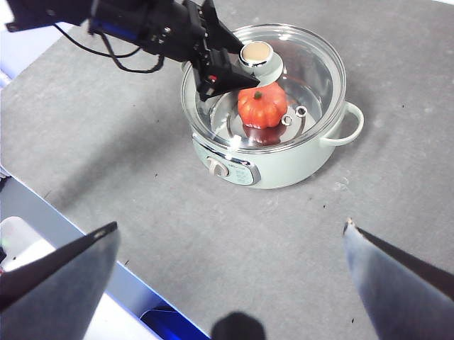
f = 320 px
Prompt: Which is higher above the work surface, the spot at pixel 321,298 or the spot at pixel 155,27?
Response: the spot at pixel 155,27

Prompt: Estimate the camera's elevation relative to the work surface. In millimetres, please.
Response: 496 millimetres

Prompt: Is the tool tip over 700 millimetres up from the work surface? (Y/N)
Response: N

